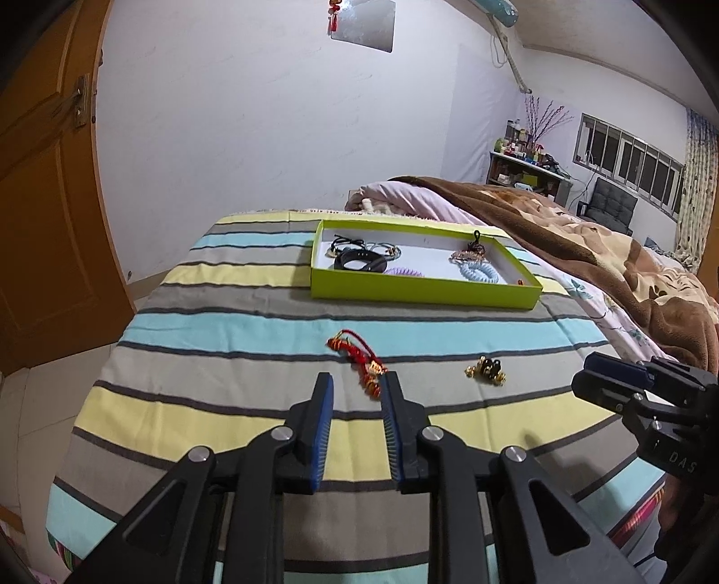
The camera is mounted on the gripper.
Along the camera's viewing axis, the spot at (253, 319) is 24.5 cm out.
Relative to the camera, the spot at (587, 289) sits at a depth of 46.0 cm.
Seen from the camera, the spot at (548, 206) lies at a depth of 123.7 cm.
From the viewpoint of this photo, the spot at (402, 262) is 35.9 cm away.
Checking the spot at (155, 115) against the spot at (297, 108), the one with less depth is the spot at (155, 115).
